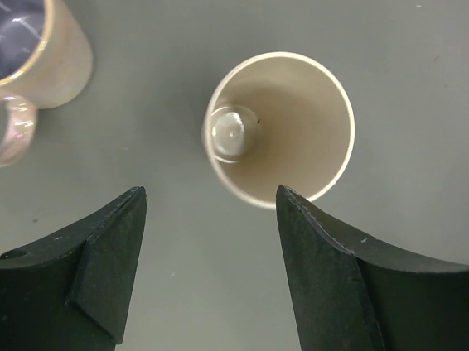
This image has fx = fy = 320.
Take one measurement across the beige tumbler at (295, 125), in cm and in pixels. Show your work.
Real span: about 8.7 cm
Edge pixels: (204, 145), (353, 113)
Span in the image = sqrt((353 - 204)^2 + (145 - 113)^2) = 152 px
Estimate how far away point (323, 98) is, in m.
0.196
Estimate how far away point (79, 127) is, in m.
0.283
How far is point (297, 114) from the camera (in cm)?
23.1
